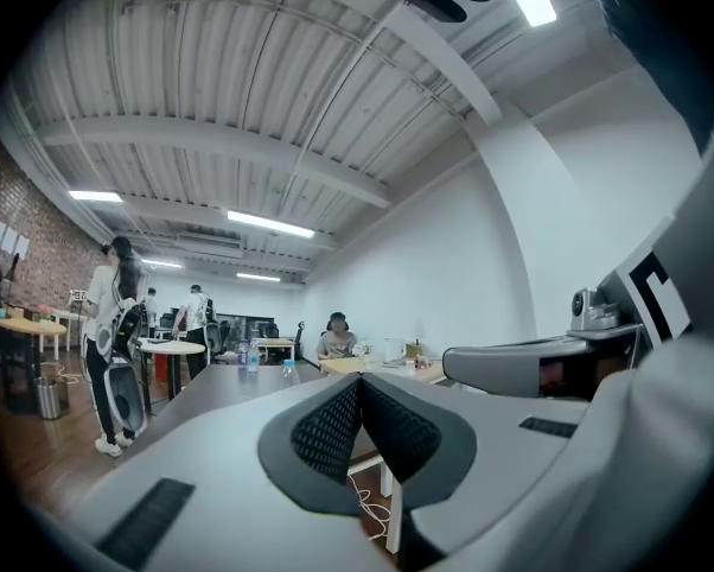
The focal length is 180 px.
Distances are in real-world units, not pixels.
[INFO] d(point (435, 224), point (314, 192)): 188 centimetres
[INFO] deeper of point (324, 160) and point (314, 192): Point (314, 192)
[INFO] point (338, 143) camera distance: 174 centimetres
[INFO] 3D dist point (324, 160) to point (338, 143): 27 centimetres
[INFO] point (388, 319) camera range: 249 centimetres
[INFO] larger camera distance point (275, 191) or point (435, 224): Point (275, 191)
